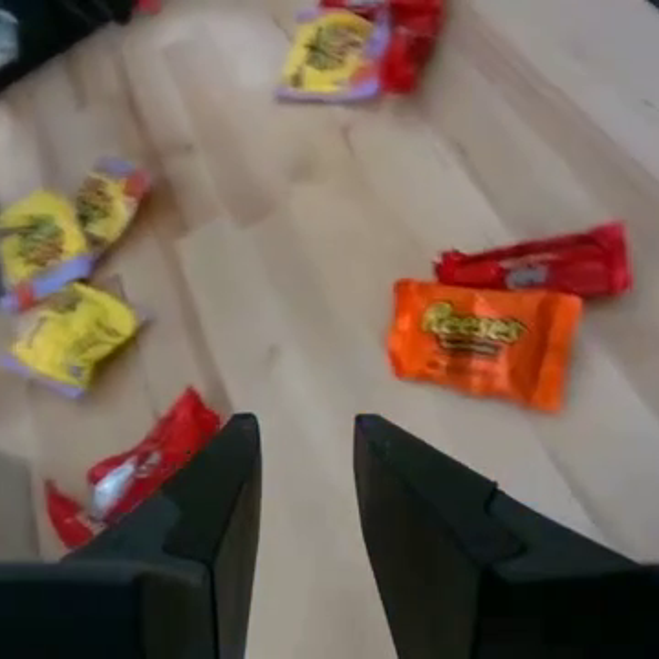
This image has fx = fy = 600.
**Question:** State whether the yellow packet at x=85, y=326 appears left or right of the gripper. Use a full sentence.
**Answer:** For alignment with the yellow packet at x=85, y=326, the direction of travel is left.

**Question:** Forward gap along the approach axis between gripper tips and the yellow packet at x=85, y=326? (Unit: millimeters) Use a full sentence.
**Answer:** Along where the gripper points, the separation between its tips and the yellow packet at x=85, y=326 is 261mm.

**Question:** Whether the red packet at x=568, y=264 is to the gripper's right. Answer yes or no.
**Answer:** yes

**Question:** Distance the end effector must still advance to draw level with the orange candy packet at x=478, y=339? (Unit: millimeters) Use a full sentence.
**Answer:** The gripper's remaining advance to be level with the orange candy packet at x=478, y=339 is 163mm.

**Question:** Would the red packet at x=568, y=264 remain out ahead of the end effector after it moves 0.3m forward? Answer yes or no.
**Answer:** no

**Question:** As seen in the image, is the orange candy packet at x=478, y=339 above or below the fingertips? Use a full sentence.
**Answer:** The orange candy packet at x=478, y=339 appears above the fingertips in the image.

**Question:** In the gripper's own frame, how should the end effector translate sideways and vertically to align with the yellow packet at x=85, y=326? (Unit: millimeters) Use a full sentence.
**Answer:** To line the gripper up with the yellow packet at x=85, y=326 in its own frame, it should move 119mm to the left and 69mm down.

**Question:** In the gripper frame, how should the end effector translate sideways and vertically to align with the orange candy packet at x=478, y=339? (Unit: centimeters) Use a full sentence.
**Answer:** Aligning the claw with the orange candy packet at x=478, y=339 in the gripper frame takes 9.4cm to the right and 4.1cm down.

